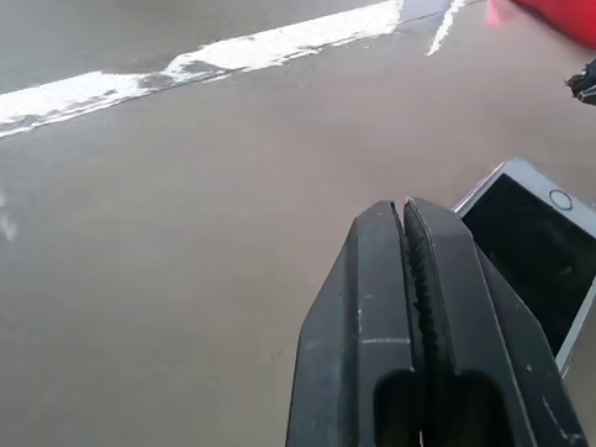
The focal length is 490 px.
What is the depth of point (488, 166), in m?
0.23
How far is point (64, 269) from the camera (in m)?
0.13
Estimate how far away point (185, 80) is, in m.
0.21
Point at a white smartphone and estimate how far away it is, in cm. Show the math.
Position in the image: (548, 242)
Endpoints: (500, 165), (591, 305)
Size in the image = √((591 − 500)² + (305 − 165)²) = 167 px
Real size ≈ 6.6 cm
Depth = focal length × real size / size in the image = 490 × 6.6 / 167 = 19.4 cm
